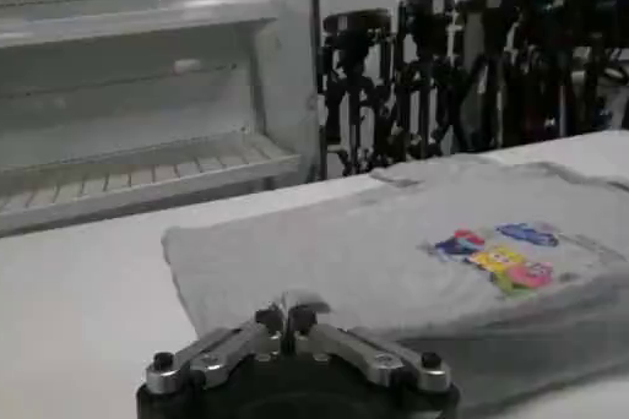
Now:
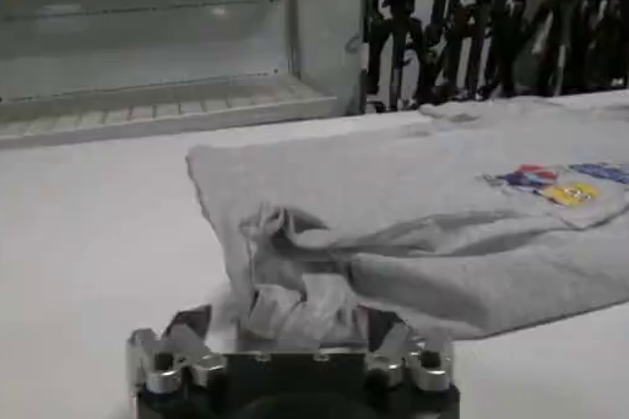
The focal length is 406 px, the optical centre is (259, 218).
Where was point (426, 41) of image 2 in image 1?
[377, 97]
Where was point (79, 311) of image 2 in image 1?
[72, 414]
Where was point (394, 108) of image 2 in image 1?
[355, 158]
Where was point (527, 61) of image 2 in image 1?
[472, 105]
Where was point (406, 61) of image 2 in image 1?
[362, 117]
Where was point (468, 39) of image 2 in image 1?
[416, 93]
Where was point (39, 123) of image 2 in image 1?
[18, 198]
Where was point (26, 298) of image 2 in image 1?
[23, 404]
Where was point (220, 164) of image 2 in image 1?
[192, 247]
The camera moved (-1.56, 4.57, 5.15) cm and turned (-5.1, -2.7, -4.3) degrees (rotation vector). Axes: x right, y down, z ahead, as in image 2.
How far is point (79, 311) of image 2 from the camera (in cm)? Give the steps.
In image 1: (72, 414)
Lens distortion: small
With the camera's turn undone = (72, 414) rotated by (5.1, 2.7, 4.3) degrees = (89, 355)
Shift in y = 355 - 311 = 44 px
Pixels from centre = 355 - 218 = 137 px
Depth = (focal length * move down - pixels from centre * move ahead) / shift = (406 * 4.57 - 137 * 5.15) / 44 = (1855.42 - 705.55) / 44 = 1149.87 / 44 = 26.1 cm
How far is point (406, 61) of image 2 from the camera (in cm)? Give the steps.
In image 1: (362, 117)
Lens distortion: small
With the camera's turn undone = (362, 117) rotated by (5.1, 2.7, 4.3) degrees = (395, 85)
Shift in y = 85 - 61 = 24 px
Pixels from centre = 85 - 218 = -133 px
Depth = (focal length * move down - pixels from centre * move ahead) / shift = (406 * 4.57 - (-133) * 5.15) / 24 = (1855.42 - (-684.95)) / 24 = 2540.37 / 24 = 105.8 cm
